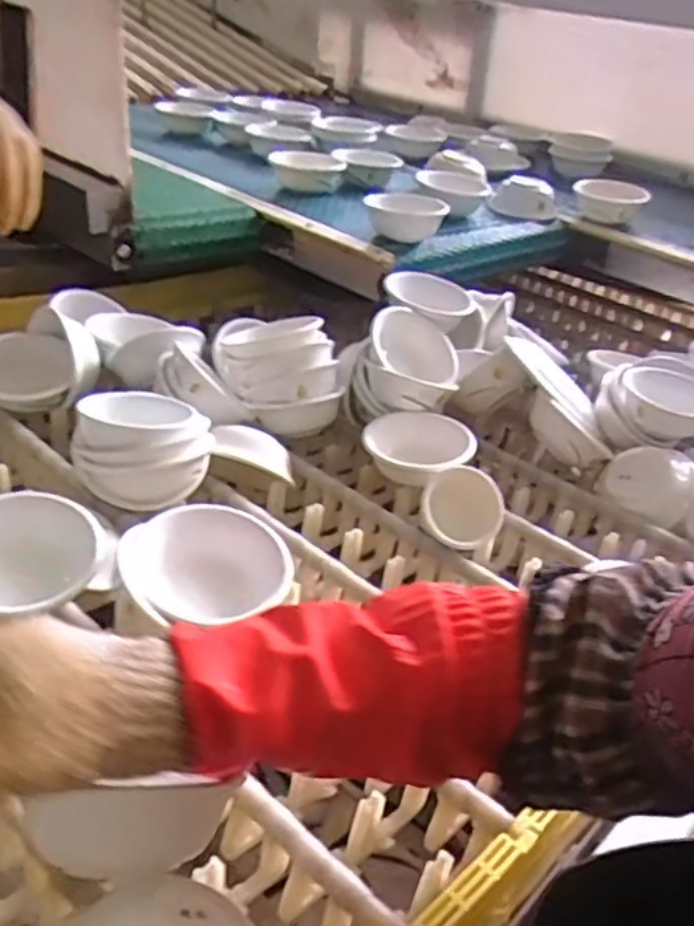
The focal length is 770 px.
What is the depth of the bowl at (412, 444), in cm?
82.6
